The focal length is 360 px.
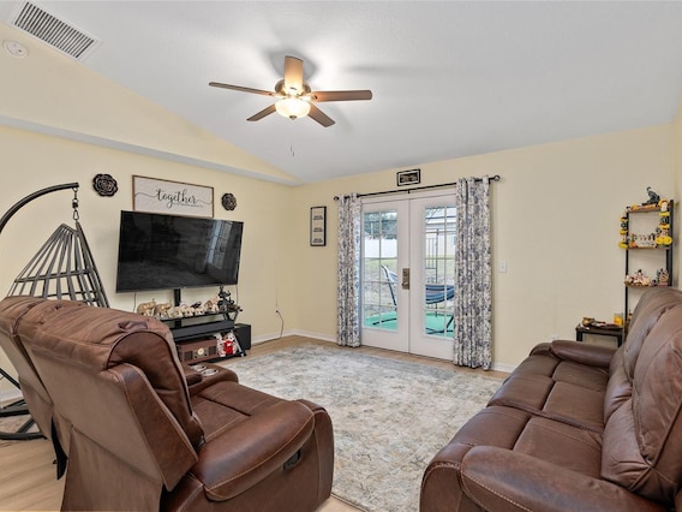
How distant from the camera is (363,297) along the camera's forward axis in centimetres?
532

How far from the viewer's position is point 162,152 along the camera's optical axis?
14.0ft

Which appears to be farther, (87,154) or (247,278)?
(247,278)

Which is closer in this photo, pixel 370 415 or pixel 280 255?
pixel 370 415

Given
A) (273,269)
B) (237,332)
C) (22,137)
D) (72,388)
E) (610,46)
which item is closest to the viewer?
(72,388)

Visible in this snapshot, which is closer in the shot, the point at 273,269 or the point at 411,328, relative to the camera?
the point at 411,328

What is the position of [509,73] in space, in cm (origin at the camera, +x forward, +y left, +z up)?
(285, -134, 144)

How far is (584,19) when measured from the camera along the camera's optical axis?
2261 millimetres

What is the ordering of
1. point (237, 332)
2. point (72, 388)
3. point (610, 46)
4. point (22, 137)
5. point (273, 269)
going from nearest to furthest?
point (72, 388) < point (610, 46) < point (22, 137) < point (237, 332) < point (273, 269)

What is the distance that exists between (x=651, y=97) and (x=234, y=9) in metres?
3.33

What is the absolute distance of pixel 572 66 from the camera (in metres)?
2.68

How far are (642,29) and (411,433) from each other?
308cm

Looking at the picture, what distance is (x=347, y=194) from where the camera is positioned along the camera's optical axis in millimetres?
5347

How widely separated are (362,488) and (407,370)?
2174 mm

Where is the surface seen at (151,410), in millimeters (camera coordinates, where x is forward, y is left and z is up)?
(1072, 546, -447)

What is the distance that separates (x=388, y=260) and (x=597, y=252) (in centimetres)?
241

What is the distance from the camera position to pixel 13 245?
11.5 ft

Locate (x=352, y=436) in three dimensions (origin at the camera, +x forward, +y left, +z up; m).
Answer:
(2.57, -0.08, -1.27)

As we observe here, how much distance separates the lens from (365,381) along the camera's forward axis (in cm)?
372

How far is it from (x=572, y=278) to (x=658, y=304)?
2.02 metres

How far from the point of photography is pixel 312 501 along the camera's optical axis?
68.7 inches

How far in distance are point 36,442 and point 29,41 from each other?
3.33 m

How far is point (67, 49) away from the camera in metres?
3.33
